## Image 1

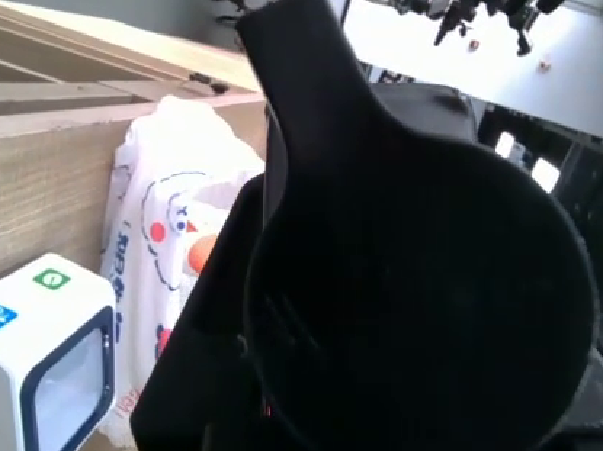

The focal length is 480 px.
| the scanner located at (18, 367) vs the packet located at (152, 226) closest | the scanner |
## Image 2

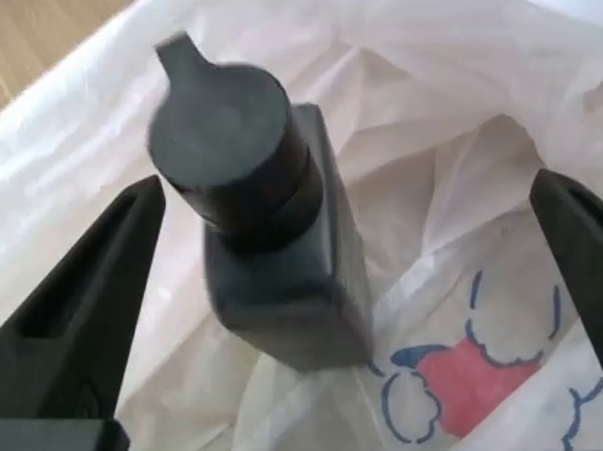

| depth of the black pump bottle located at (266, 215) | 10.8 centimeters |
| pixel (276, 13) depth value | 15.8 centimeters |
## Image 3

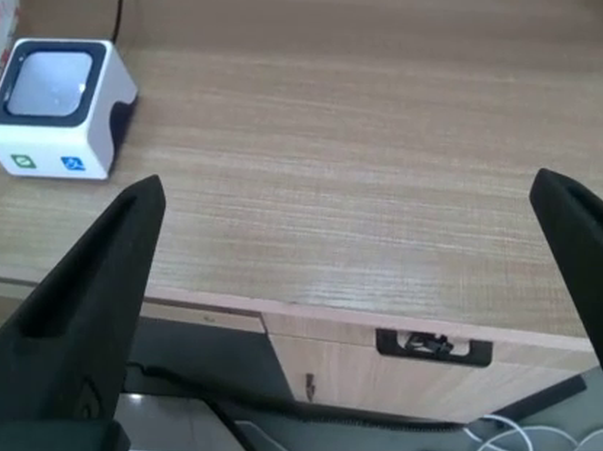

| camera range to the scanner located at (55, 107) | 40.0 centimeters |
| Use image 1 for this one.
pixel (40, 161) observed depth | 28.7 centimeters |
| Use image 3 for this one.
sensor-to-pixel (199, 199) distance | 42.0 centimeters |
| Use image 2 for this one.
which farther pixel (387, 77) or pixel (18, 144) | pixel (387, 77) |
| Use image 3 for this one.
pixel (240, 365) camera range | 102.7 centimeters |
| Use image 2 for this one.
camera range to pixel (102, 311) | 8.7 centimeters |
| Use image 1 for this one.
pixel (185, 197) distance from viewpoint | 34.9 centimeters |
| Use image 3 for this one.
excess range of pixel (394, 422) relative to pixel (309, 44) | 49.2 centimeters |
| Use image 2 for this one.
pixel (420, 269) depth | 20.4 centimeters |
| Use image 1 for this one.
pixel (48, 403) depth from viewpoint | 27.7 centimeters |
